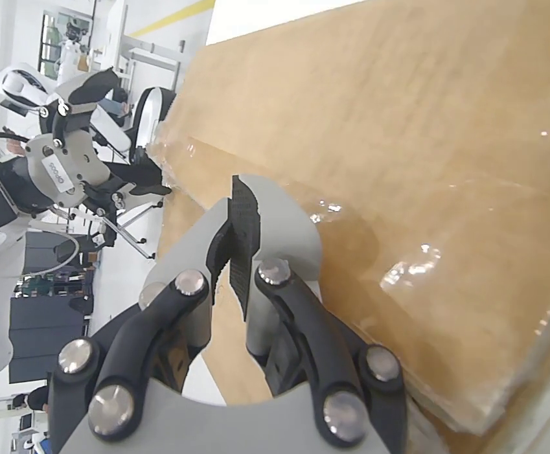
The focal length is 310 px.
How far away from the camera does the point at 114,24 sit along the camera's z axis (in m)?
1.722

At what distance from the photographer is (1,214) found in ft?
0.623

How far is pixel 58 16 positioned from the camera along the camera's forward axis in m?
5.757

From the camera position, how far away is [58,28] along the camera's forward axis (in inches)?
229.01

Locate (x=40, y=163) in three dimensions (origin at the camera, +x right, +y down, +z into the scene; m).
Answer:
(-0.219, -0.058, 0.258)

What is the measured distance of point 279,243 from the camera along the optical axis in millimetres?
105

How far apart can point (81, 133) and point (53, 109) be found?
34 millimetres

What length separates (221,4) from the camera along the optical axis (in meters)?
0.605

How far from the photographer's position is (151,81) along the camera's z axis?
121.19 inches

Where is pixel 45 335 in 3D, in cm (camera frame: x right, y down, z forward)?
(-341.7, 163.1, 429.8)

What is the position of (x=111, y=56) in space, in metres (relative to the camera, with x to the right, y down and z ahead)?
(-1.035, -1.080, 1.745)

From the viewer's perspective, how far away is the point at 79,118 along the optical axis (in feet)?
0.873

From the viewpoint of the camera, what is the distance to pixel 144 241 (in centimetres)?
297.7
